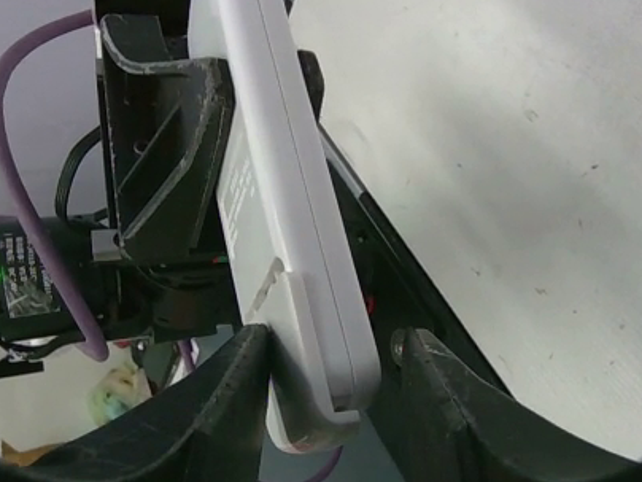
- Determine the distance from the spot at pixel (208, 436) to the spot at pixel (26, 406). [cm]
- 255.9 cm
- i need the depth for the spot at pixel (367, 40)
[cm]
- 49.3 cm
- camera to the spot at pixel (26, 406) distance pls
[cm]
- 232.9 cm
